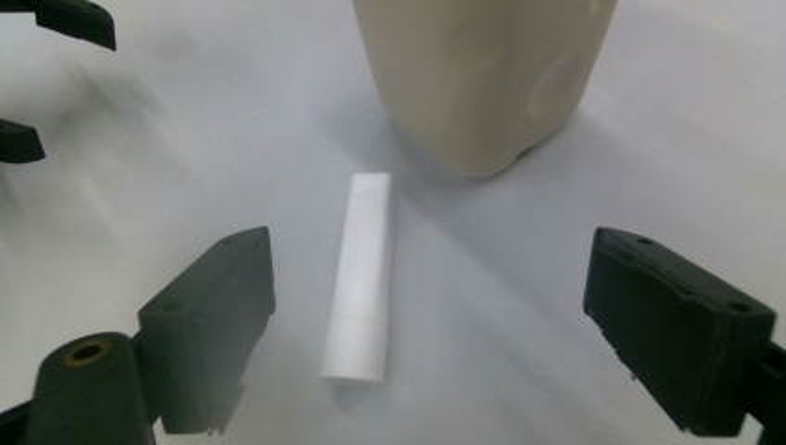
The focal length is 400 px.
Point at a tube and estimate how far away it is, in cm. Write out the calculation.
Pixel: (362, 279)
Edge pixels: (337, 275), (388, 278)
Size in pixels = √((388 - 337)² + (278 - 275)²) = 51 px
True size ≈ 2.1 cm
Depth = focal length × true size / size in pixels = 400 × 2.1 / 51 = 16.5 cm
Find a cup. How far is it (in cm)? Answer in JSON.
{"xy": [482, 75], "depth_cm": 13.1}
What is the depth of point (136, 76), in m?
0.28
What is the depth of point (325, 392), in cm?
16.0
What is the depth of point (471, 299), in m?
0.17
